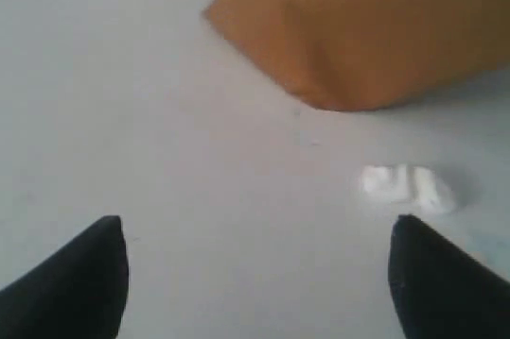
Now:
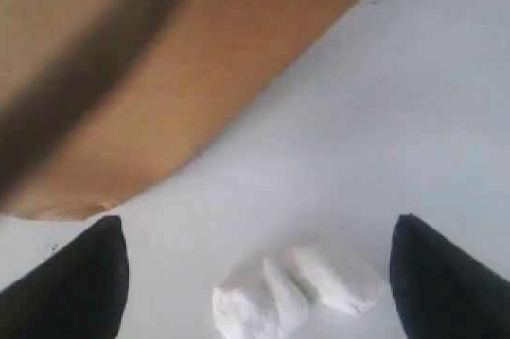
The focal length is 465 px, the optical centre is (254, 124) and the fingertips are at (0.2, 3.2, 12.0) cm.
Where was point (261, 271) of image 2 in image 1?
[396, 168]
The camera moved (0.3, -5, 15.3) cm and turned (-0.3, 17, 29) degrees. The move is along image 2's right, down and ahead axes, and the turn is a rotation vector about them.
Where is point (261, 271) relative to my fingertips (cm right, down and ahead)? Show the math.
In image 1: (396, 168)
Lens distortion: small
Corrected for the turn = (396, 168) rotated by (0.3, -17, -29) degrees = (262, 126)
Disparity in y = 126 - 271 = -145 px
Pixels from centre = 126 - 124 = 2 px
Depth = (focal length × move down - pixels from centre × move ahead) / disparity = (465 × (-5) - 2 × 15.3) / (-145) = (-2325 - 30.6) / (-145) = -2355.6 / (-145) = 16.2 cm
Right of the camera = (x - centre x) × depth / focal length = (261 - 254) × 16.2 / 465 = 0.2 cm
Down from the camera = (y - centre y) × depth / focal length = (271 - 124) × 16.2 / 465 = 5.1 cm
From the fingertips = (right, down, depth) - fingertips = (0.2, 5.1, 16.2) - (0.2, 3.2, 12.0) = (0.0, 1.9, 4.2) cm
Would the fingertips close on that exact spot? no
